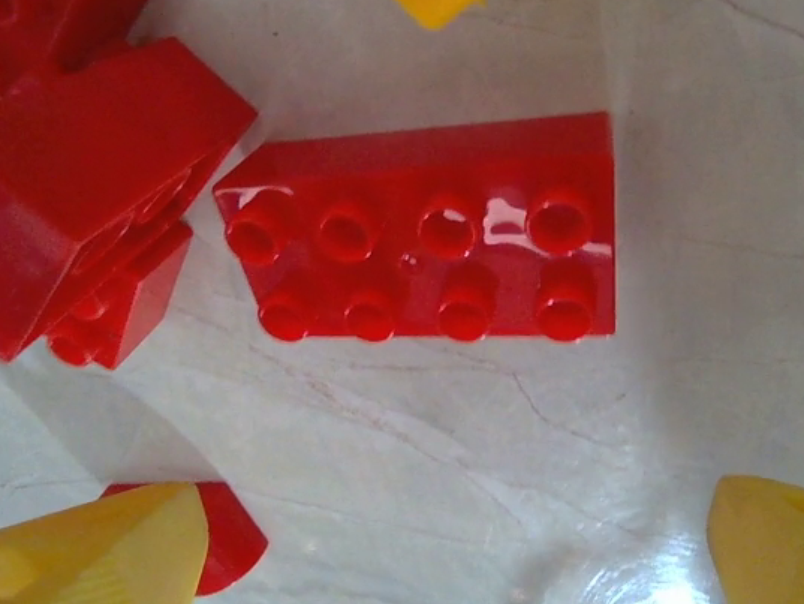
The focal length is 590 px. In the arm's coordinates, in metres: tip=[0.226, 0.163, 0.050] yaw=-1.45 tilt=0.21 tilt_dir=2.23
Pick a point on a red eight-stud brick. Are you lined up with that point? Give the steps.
Red eight-stud brick: pixel (439, 248)
Where the gripper would land: (488, 347)
Offset right in the image ≈ -0.006 m
Offset up in the image ≈ 0.037 m
Image right, in the arm's axes = (cos(yaw), sin(yaw)) = (cos(-1.45), sin(-1.45)) = (0.121, -0.993)
Image up, in the arm's axes = (-sin(yaw), cos(yaw)) = (0.993, 0.121)
Move = offset right × image right + offset up × image up = -0.006 × (0.121, -0.993) + 0.037 × (0.993, 0.121) = (0.036, 0.010) m
Goal = tip + move = (0.226, 0.163) + (0.036, 0.010) = (0.262, 0.173) m
Length of the move = √(0.036² + 0.010²) = 0.037 m
Lined up (within 0.02 m)? 0.037 ≥ 0.02, so no
